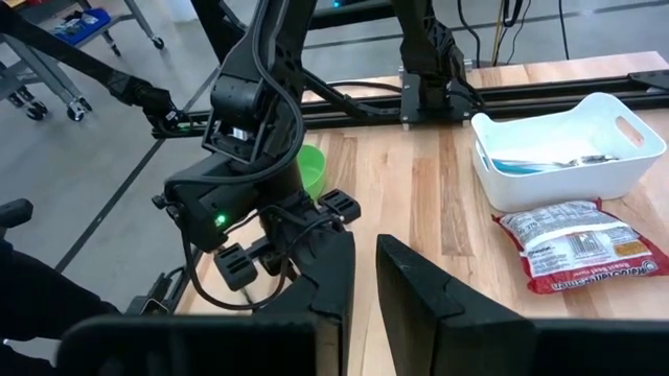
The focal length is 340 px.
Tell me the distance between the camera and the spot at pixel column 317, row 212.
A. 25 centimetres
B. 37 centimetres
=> B.
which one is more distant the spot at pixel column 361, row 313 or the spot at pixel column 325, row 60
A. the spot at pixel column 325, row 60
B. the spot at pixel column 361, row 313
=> A.
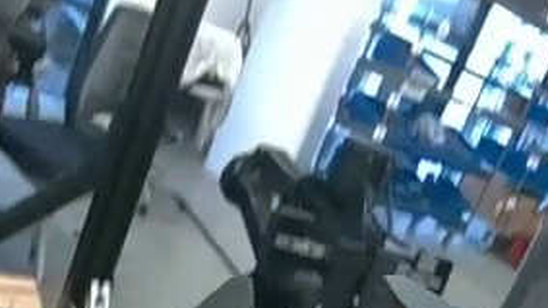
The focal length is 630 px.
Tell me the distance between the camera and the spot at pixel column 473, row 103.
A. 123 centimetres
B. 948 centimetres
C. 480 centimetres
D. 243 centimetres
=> C.
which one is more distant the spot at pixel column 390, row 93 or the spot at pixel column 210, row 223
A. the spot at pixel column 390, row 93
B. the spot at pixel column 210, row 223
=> A.
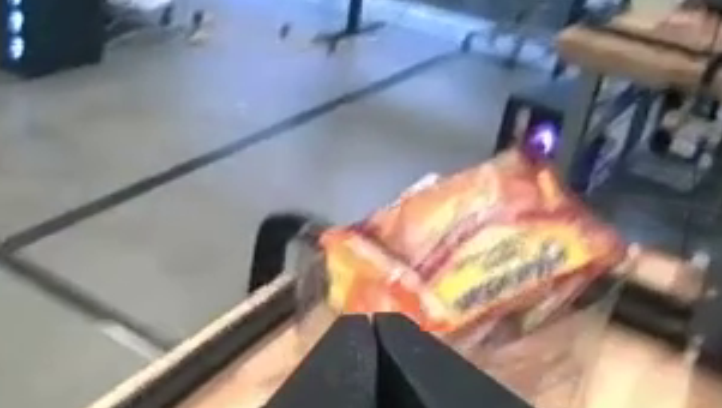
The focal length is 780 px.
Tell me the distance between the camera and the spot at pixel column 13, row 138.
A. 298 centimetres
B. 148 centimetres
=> A.
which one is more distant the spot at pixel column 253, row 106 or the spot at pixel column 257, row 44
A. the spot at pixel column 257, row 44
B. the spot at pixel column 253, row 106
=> A.
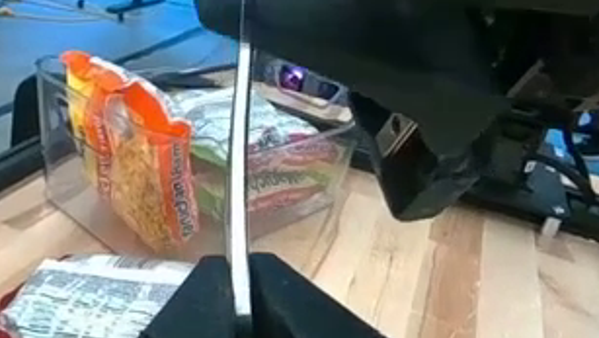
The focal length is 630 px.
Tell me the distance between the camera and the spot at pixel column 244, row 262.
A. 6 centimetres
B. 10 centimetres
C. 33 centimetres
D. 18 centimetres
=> B.
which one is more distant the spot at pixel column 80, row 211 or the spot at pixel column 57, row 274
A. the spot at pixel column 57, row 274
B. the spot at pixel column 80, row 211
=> B.
